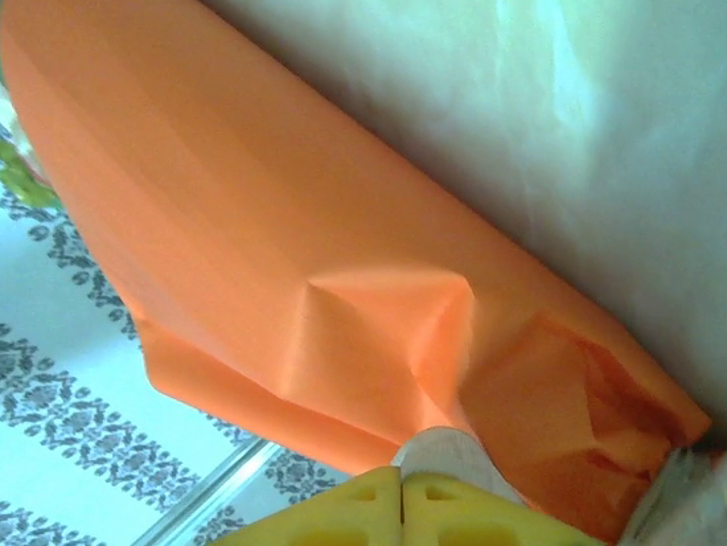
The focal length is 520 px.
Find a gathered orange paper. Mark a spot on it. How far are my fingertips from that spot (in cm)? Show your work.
Where the fingertips would meet: pixel (398, 494), depth ≈ 9.3 cm
Gathered orange paper: pixel (317, 298), depth ≈ 11.9 cm
Forward = object depth - fingertip depth = 11.9 - 9.3 = 2.6 cm
Right of the fingertips ≈ -1.8 cm
Down from the fingertips ≈ -3.5 cm
Total distance = √(forward² + right² + down²) = √(2.6² + (-1.8)² + (-3.5)²) = 4.7 cm
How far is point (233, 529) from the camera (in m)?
0.759
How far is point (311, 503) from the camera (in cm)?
7.6
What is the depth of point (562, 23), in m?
0.090
